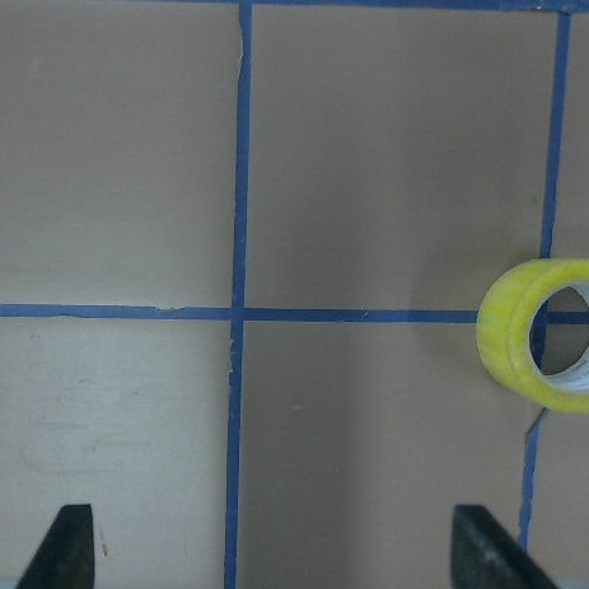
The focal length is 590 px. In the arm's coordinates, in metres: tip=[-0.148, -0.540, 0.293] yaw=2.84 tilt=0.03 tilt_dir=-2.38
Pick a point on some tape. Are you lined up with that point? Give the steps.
Tape: at (588, 387)
Where the gripper would land: (233, 349)
Offset right in the picture ≈ 0.258 m
Offset up in the picture ≈ -0.024 m
Picture right, in the arm's axes = (cos(yaw), sin(yaw)) = (cos(2.84), sin(2.84)) = (-0.955, 0.297)
Picture up, in the arm's axes = (-sin(yaw), cos(yaw)) = (-0.297, -0.955)
Move = offset right · picture right + offset up · picture up = 0.258 · (-0.955, 0.297) + (-0.024) · (-0.297, -0.955) = (-0.239, 0.100) m
Target = tip + move = (-0.148, -0.540) + (-0.239, 0.100) = (-0.387, -0.440) m
Length of the move = √((-0.239)² + 0.100²) = 0.259 m
Lined up (within 0.02 m)? 0.259 ≥ 0.02, so no
